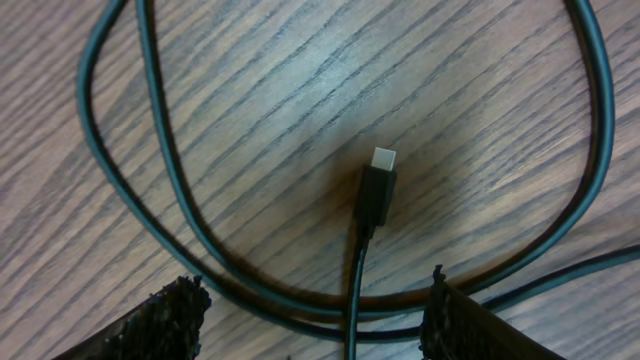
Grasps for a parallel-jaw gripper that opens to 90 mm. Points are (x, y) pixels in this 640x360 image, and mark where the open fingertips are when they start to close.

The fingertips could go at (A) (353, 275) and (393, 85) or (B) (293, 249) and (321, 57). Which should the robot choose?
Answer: A

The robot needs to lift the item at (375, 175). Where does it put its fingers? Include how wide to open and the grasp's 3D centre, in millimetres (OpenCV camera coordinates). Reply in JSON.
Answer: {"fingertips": [[331, 175], [421, 195]], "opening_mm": 35, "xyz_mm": [23, 2, 125]}

